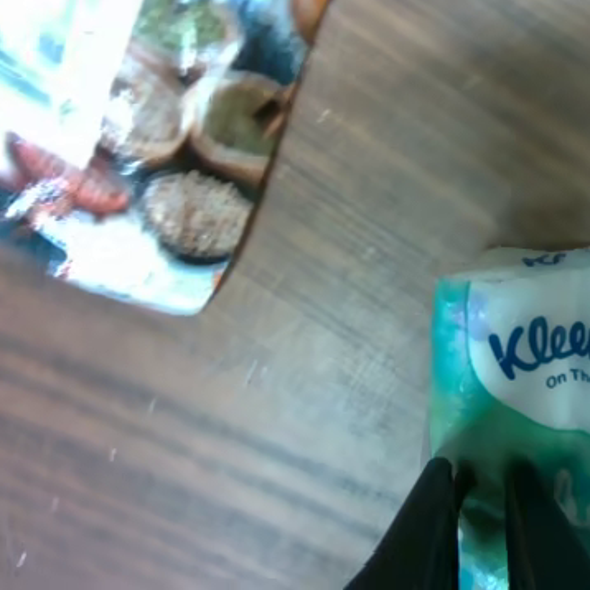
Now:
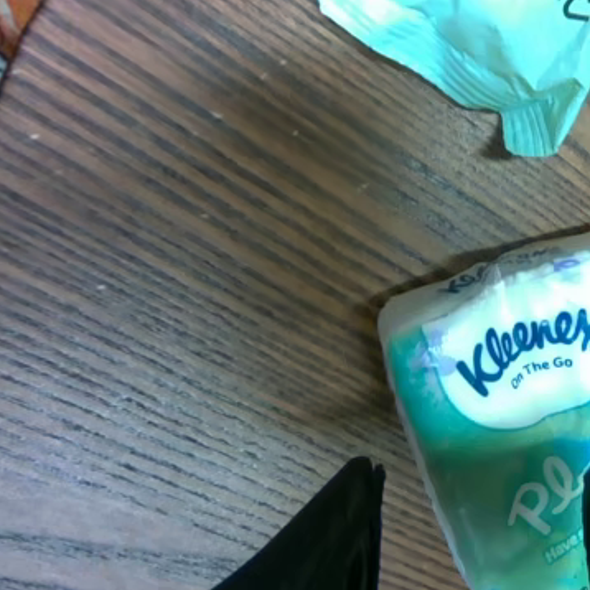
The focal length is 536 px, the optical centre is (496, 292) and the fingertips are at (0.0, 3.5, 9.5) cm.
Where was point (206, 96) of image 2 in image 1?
[464, 62]
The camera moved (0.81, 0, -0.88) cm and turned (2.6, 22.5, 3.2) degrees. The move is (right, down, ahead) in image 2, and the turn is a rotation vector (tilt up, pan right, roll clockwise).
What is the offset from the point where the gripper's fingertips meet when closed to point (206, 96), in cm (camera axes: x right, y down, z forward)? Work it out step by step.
In image 1: (464, 62)
Lens distortion: small
Without the rotation = (464, 62) rotated by (-2.6, -22.5, -3.2) degrees = (224, 75)
Parallax in y = 75 − 96 = -21 px
Pixels from centre = 75 − 292 = -217 px
Depth = (focal length × move down − pixels from centre × move ahead) ÷ parallax = (536 × 0 − (-217) × (-0.88)) ÷ (-21) = (0 − 190.96) ÷ (-21) = -190.96 ÷ (-21) = 9.1 cm
Right of the camera = (x − centre x) × depth ÷ focal length = (206 − 496) × 9.1 ÷ 536 = -4.9 cm
Down from the camera = (y − centre y) × depth ÷ focal length = (96 − 292) × 9.1 ÷ 536 = -3.3 cm
Offset = (right, down, depth) − fingertips = (-4.9, -3.3, 9.1) − (0.0, 3.5, 9.5) = (-4.9, -6.8, -0.4) cm
Is that point where the fingertips would close? no
